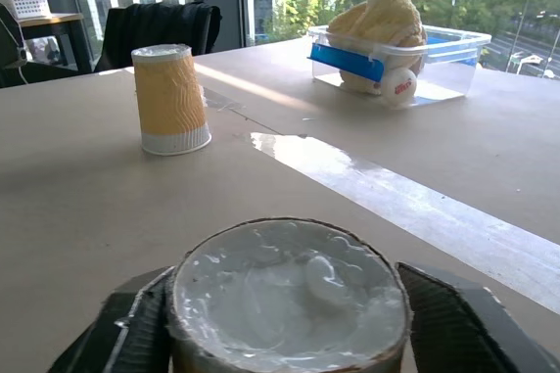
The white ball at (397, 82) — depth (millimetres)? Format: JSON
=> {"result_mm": 434}
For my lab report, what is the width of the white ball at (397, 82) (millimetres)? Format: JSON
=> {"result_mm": 38}
